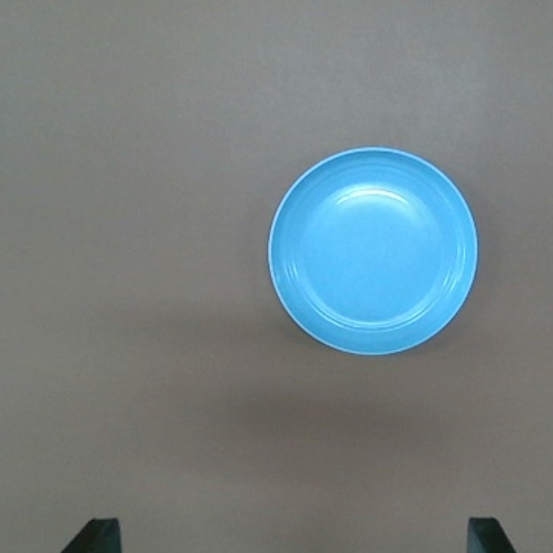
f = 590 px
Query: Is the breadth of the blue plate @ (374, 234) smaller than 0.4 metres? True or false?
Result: true
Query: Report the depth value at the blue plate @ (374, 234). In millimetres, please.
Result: The blue plate @ (374, 234) sits about 569 millimetres away.
